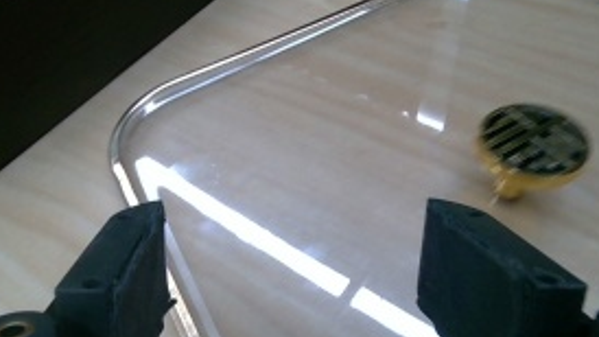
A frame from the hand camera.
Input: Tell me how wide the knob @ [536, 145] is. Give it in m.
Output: around 0.032m
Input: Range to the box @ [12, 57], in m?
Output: around 0.195m
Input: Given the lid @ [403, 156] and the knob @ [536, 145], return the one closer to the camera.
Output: the knob
